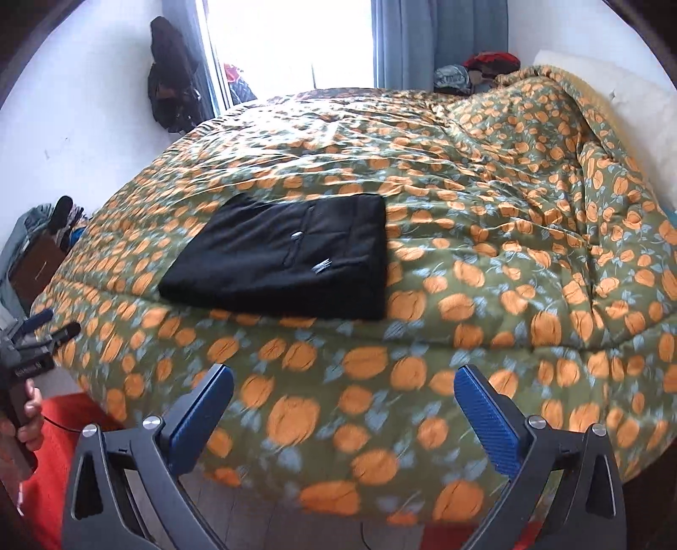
* **depth excess of pixel (x=205, y=152) over pixel (x=370, y=454):** 59 centimeters
* **pixel (x=370, y=454) ↔ pixel (x=529, y=401) distance:** 17 centimeters
* **pixel (x=246, y=87) range from camera:** 249 centimeters
* **pixel (x=529, y=401) distance to camera:** 19 centimeters
* **pixel (x=484, y=130) depth from viewpoint:** 67 centimeters
* **estimated depth of pixel (x=331, y=215):** 35 centimeters
* **spatial distance pixel (x=506, y=382) to pixel (x=205, y=152):** 108 centimeters
* **measured distance pixel (x=484, y=130) to pixel (x=246, y=87):** 330 centimeters
